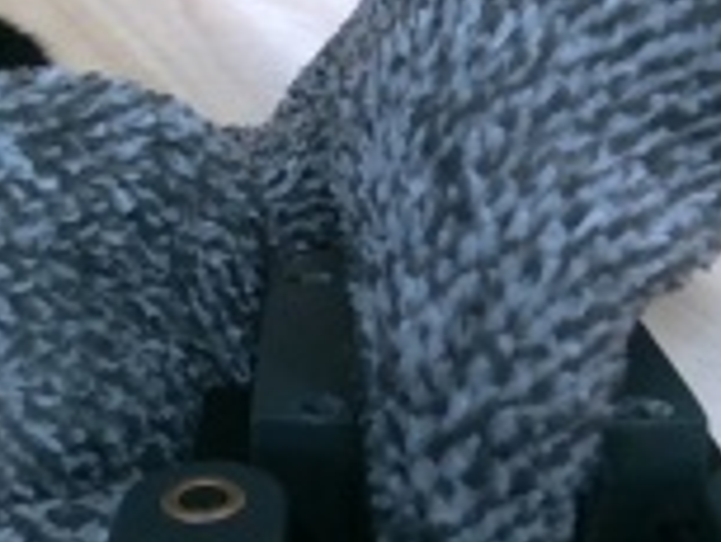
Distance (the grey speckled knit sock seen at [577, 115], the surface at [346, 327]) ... 27 mm
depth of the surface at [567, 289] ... 76 mm
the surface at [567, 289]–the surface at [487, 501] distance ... 17 mm
